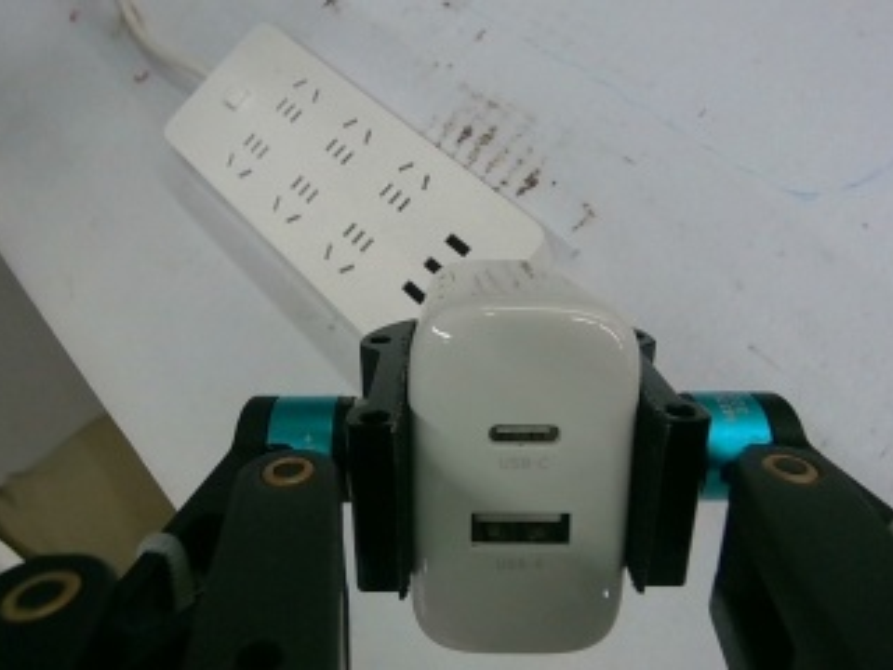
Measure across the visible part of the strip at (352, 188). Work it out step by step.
Actual size ~ 11.5 cm
Edge pixels: (255, 279), (413, 132)
Size in the image = sqrt((413 - 255)**2 + (279 - 132)**2) = 216 px
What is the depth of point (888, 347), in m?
0.231
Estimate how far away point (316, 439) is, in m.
0.083
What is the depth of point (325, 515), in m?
0.063
